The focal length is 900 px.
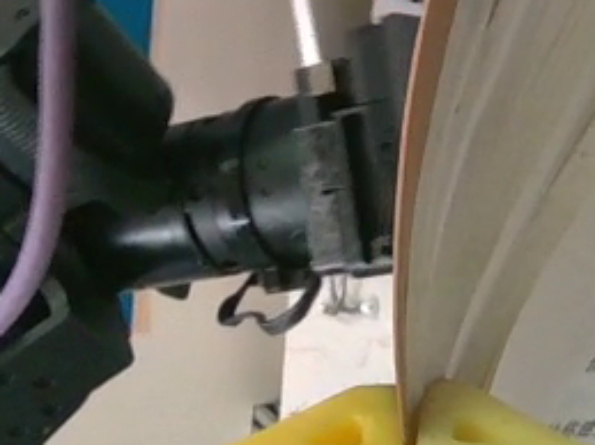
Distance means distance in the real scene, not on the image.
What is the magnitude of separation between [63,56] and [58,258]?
0.08 metres

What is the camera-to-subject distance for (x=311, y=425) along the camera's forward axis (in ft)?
0.28

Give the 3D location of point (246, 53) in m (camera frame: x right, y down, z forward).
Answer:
(-0.046, -0.157, 0.831)

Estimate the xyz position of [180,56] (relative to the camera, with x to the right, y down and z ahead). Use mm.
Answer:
(-104, -150, 810)

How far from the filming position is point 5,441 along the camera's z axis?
1.079ft

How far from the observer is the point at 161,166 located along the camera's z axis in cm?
30.1

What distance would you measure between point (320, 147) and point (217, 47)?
597 millimetres

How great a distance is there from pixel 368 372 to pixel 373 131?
1.624 feet

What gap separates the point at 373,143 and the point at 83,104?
9.0 cm

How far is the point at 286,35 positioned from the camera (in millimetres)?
841

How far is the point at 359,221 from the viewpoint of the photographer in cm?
23.8

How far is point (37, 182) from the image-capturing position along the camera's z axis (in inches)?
10.52

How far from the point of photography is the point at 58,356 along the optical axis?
30.9 cm

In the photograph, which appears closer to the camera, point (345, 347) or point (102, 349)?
point (102, 349)

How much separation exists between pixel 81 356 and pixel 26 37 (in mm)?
113

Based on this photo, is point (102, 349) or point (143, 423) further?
point (143, 423)

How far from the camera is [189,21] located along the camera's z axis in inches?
31.76

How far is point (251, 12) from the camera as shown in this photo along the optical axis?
825mm

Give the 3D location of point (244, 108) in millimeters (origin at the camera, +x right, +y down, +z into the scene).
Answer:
(-17, -38, 297)

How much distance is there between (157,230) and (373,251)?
3.74 inches
